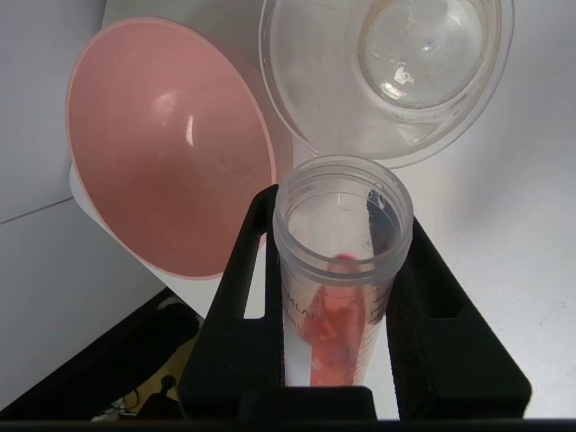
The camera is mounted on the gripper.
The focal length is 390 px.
Where along the depth axis is the spot at pixel (x=484, y=256), counting from the camera in inches? Just the number.
=> 9.3
What is the distance between the camera and the spot at pixel (x=281, y=34) in inches? Just the number.
=> 9.4
Depth reading at the spot at pixel (x=522, y=270) in inches? Just the number.
=> 9.0
i need the depth for the spot at pixel (x=79, y=116)
Measure in inches. Just the number.
=> 9.6
checking depth order, the spot at pixel (x=83, y=109) or the spot at pixel (x=17, y=364) nearer the camera?
=> spot at pixel (x=83, y=109)
What's the camera's distance to the spot at pixel (x=446, y=145) in inches? Just the number.
=> 8.8
